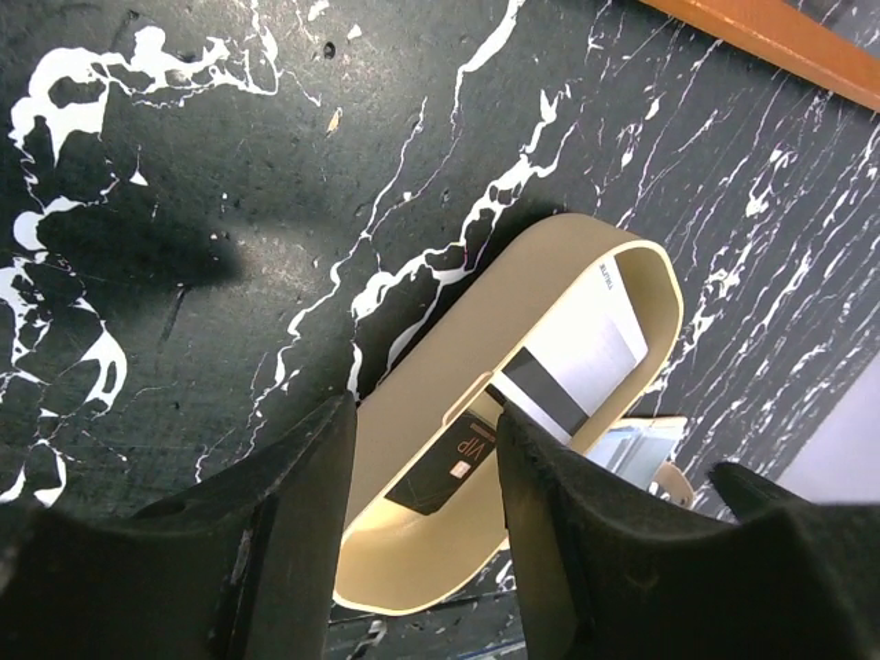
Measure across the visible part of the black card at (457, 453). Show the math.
Actual size ≈ 5.6 cm
Endpoints: (407, 507), (486, 423)
Apparent size = √((486 - 407)² + (507 - 423)²) = 115 px
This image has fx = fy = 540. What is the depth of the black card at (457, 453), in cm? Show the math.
Distance = focal length · actual size / apparent size = 540 · 5.6 / 115 = 26.3 cm
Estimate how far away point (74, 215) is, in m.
0.14
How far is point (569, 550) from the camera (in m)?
0.07
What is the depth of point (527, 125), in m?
0.20
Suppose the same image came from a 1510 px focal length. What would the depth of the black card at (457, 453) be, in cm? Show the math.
Distance = focal length · actual size / apparent size = 1510 · 5.6 / 115 = 73.5 cm
